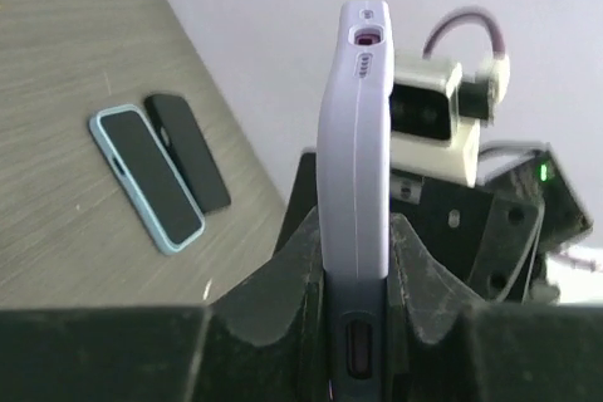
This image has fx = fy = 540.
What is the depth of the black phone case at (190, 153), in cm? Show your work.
Real span ≈ 14.9 cm
Edges: (160, 93), (218, 209)
Span in the image = sqrt((218 - 160)^2 + (209 - 93)^2) = 130 px
Depth = focal length * real span / span in the image = 540 * 14.9 / 130 = 61.9 cm
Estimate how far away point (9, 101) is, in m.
0.437
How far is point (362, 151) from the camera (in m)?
0.093
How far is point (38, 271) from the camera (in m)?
0.391
